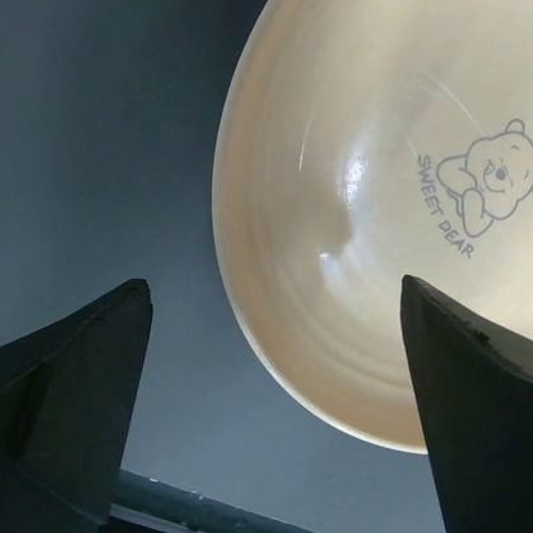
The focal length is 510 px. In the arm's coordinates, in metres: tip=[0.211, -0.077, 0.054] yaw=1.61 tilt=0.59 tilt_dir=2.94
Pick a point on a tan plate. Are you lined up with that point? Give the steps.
Tan plate: pixel (451, 110)
Going straight down, the gripper lands at: (267, 271)
Offset right in the picture ~ 0.064 m
Offset up in the picture ~ 0.049 m
Picture right, in the arm's axes = (cos(yaw), sin(yaw)) = (cos(1.61), sin(1.61)) = (-0.039, 0.999)
Picture up, in the arm's axes = (-sin(yaw), cos(yaw)) = (-0.999, -0.039)
Move = offset right * picture right + offset up * picture up = 0.064 * (-0.039, 0.999) + 0.049 * (-0.999, -0.039) = (-0.051, 0.062) m
Target = tip + move = (0.211, -0.077) + (-0.051, 0.062) = (0.160, -0.015) m
Length of the move = sqrt((-0.051)**2 + 0.062**2) = 0.080 m
Lined up (within 0.02 m)? 0.080 >= 0.02, so no
